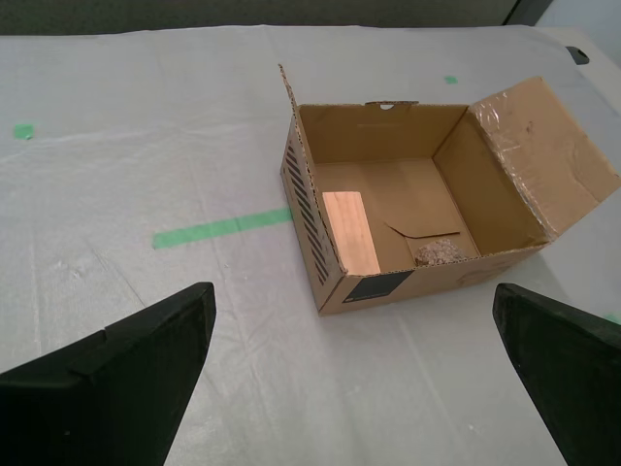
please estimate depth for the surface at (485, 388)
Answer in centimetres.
Roughly 36.4 centimetres from the viewpoint.
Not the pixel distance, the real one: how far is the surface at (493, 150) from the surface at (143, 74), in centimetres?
Around 43.2 centimetres, point to point.
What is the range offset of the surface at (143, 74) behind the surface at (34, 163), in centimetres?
That's about 9.3 centimetres.
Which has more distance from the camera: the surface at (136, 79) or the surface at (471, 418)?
The surface at (136, 79), by depth.
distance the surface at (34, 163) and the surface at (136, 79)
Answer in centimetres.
My estimate is 16.2 centimetres.
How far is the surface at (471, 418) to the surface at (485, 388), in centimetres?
Estimated: 3.4 centimetres.
